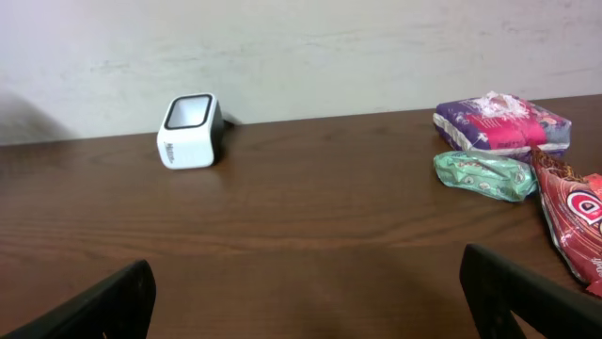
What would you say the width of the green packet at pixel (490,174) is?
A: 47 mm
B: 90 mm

A: 47 mm

